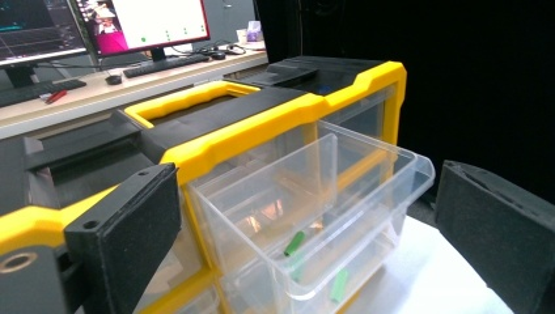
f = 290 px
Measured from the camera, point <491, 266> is 7.7 centimetres away.
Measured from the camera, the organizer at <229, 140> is 18.4 centimetres away.
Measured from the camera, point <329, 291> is 16.1 centimetres away.
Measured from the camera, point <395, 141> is 33.6 centimetres away.
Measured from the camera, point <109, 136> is 20.0 centimetres away.
